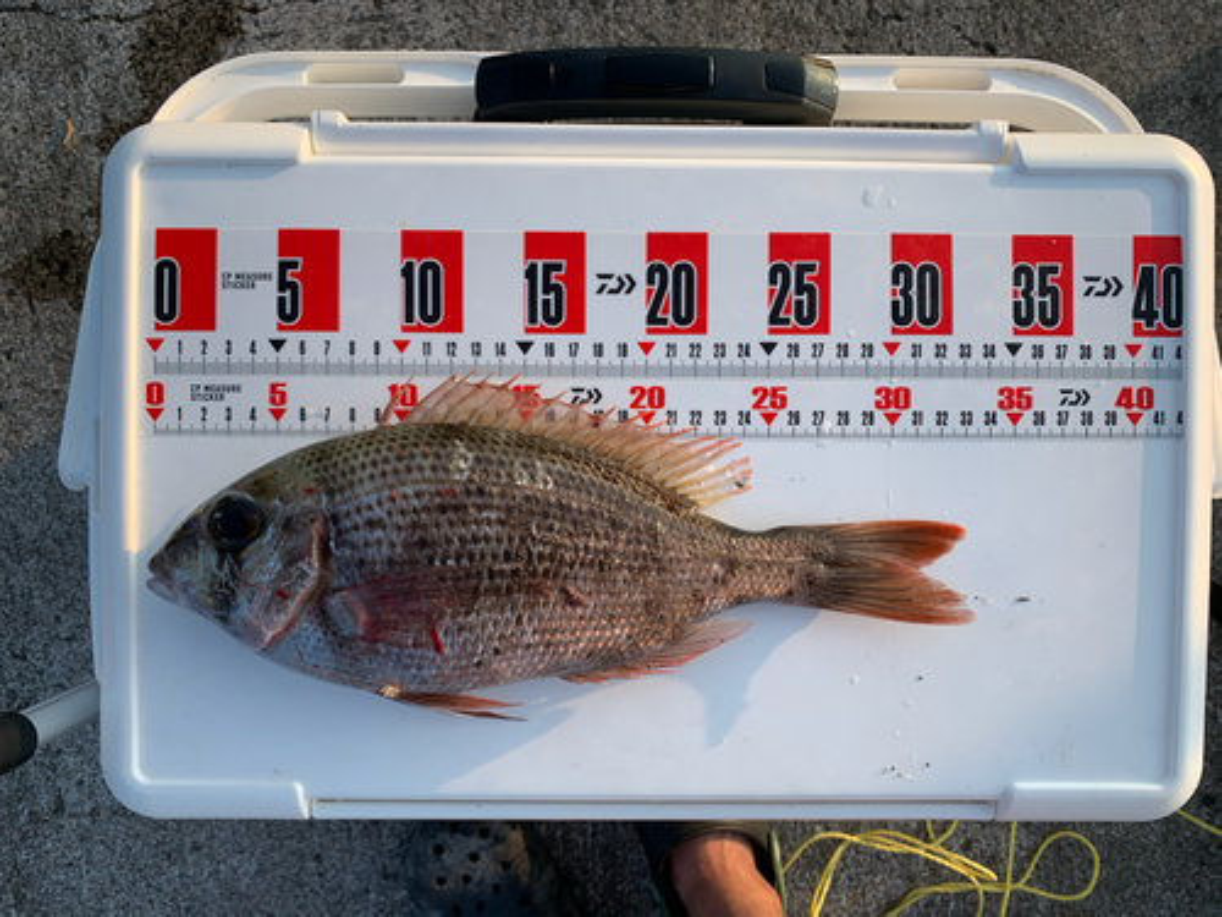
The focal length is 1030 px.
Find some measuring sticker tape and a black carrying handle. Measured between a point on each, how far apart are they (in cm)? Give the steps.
Measuring sticker tape: at (675, 331), depth ≈ 42.5 cm
Black carrying handle: at (656, 86), depth ≈ 41.9 cm
Gap across the image ≈ 10.0 cm
Depth gap = 42.5 - 41.9 = 0.6 cm
Straight-line distance = sqrt(gap across the image^2 + depth gap^2) = sqrt(10.0^2 + 0.6^2) = 10.0 cm
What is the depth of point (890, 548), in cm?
41.4
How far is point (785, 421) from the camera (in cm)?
42.6
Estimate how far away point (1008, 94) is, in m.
0.438
